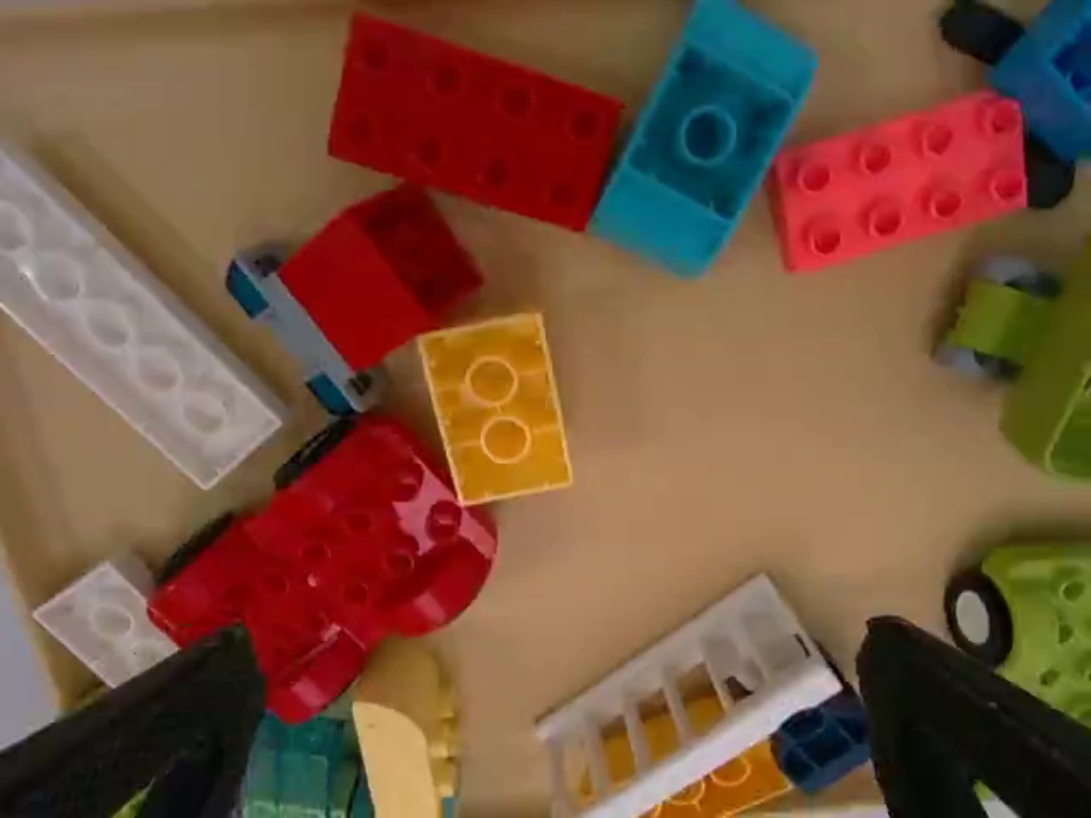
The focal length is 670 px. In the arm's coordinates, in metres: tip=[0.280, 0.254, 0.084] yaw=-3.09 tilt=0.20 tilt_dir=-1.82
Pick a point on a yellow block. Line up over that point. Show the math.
Yellow block: at (496, 411)
Spot straight below the gripper: (542, 453)
Error right in the image ≈ -0.011 m
Error up in the image ≈ 0.012 m
Image right, in the arm's axes = (cos(yaw), sin(yaw)) = (cos(-3.09), sin(-3.09)) = (-0.999, -0.052)
Image up, in the arm's axes = (-sin(yaw), cos(yaw)) = (0.052, -0.999)
Move = error right × image right + error up × image up = -0.011 × (-0.999, -0.052) + 0.012 × (0.052, -0.999) = (0.012, -0.011) m
New position = tip + move = (0.280, 0.254) + (0.012, -0.011) = (0.292, 0.243) m
Distance to move = √(0.012² + (-0.011)²) = 0.016 m
Lined up already (within 0.02 m)? 0.016 < 0.02, so yes
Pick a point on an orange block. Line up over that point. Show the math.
Orange block: at (725, 783)
Spot straight below the gripper: (542, 453)
Error right in the image ≈ 0.058 m
Error up in the image ≈ -0.117 m
Image right, in the arm's axes = (cos(yaw), sin(yaw)) = (cos(-3.09), sin(-3.09)) = (-0.999, -0.052)
Image up, in the arm's axes = (-sin(yaw), cos(yaw)) = (0.052, -0.999)
Move = error right × image right + error up × image up = 0.058 × (-0.999, -0.052) + (-0.117) × (0.052, -0.999) = (-0.064, 0.114) m
New position = tip + move = (0.280, 0.254) + (-0.064, 0.114) = (0.216, 0.368) m
Distance to move = √((-0.064)² + 0.114²) = 0.131 m
Lined up already (within 0.02 m)? 0.131 ≥ 0.02, so no
